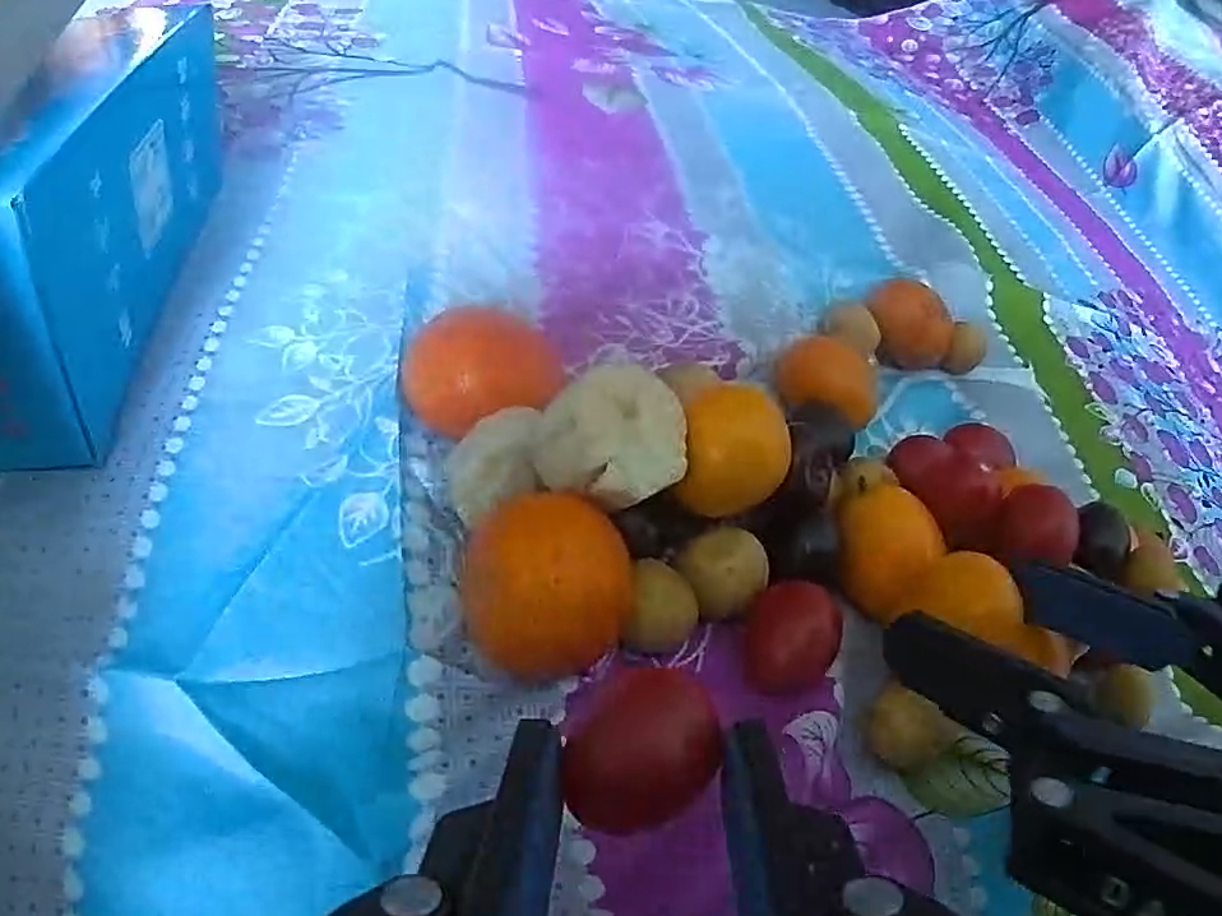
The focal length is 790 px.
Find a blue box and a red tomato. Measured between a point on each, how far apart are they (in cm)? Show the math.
Blue box: at (58, 263), depth ≈ 13.7 cm
Red tomato: at (640, 750), depth ≈ 11.4 cm
Offset across the image ≈ 16.6 cm
Depth offset = 13.7 − 11.4 = 2.3 cm
Straight-line distance = √(offset across the image² + depth offset²) = √(16.6² + 2.3²) = 16.8 cm
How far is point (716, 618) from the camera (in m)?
0.206
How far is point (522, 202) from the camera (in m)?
0.305
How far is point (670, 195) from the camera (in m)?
0.346
